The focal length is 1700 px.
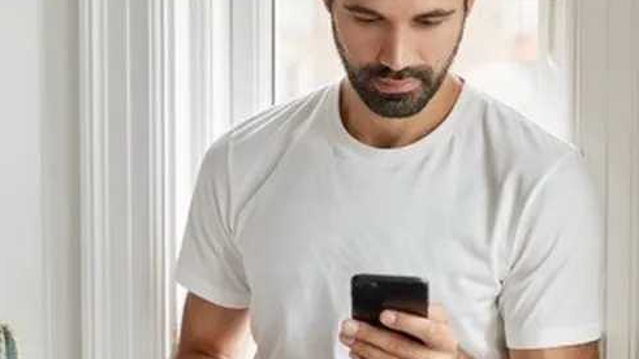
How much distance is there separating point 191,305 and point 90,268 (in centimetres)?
20

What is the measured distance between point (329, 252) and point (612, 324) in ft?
1.23

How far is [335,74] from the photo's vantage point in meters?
2.52

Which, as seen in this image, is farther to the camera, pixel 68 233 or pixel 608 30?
pixel 68 233

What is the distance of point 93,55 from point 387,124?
52 cm

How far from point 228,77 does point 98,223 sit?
0.95 ft

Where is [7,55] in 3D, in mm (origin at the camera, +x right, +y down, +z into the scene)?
(-464, -184, 2547)

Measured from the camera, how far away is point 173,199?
8.13 feet

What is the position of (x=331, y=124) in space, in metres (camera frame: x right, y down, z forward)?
(0.02, -0.07, 2.26)

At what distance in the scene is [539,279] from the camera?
2134mm

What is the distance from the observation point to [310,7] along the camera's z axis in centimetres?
252

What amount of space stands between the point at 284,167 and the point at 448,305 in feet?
0.97

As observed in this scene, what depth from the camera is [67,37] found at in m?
2.54

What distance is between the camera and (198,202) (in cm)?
237

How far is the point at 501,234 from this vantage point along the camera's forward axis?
7.07ft

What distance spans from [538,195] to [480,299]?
154mm

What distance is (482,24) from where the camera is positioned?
7.90 feet

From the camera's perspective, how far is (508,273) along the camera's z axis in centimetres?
217

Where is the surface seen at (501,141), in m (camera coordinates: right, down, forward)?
(0.23, -0.05, 2.19)
